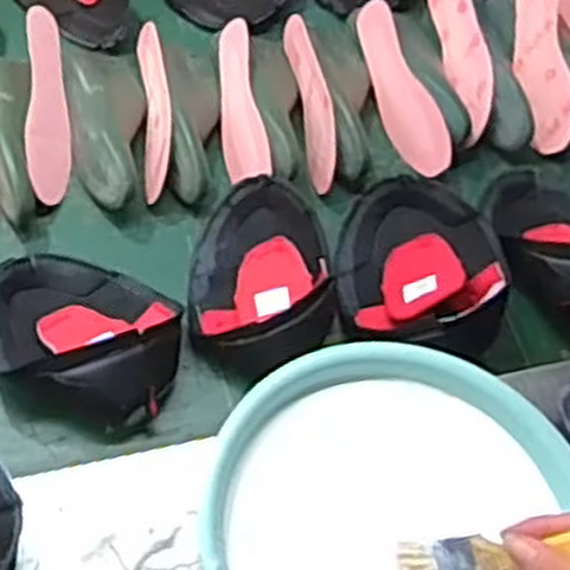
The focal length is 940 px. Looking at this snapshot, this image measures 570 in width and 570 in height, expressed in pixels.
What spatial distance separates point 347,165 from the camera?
1035 millimetres

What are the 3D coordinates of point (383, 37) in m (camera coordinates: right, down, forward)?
(0.111, -0.288, 1.094)

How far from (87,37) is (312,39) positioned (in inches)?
10.76

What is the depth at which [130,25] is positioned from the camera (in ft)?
3.583

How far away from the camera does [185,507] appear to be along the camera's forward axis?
827mm

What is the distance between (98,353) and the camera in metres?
0.874

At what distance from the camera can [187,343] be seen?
93.9 centimetres

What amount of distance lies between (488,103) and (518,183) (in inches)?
3.74

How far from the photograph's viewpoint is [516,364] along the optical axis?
986mm

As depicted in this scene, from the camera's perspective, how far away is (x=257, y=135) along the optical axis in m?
1.020

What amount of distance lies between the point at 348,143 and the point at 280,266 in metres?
0.173

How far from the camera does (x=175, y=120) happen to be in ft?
3.241

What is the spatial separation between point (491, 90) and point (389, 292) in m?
0.276

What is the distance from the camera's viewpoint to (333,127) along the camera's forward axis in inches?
40.27

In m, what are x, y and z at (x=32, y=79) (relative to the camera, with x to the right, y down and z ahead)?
(-0.274, -0.223, 0.979)

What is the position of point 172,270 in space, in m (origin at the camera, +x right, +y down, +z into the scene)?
(-0.119, -0.016, 0.973)
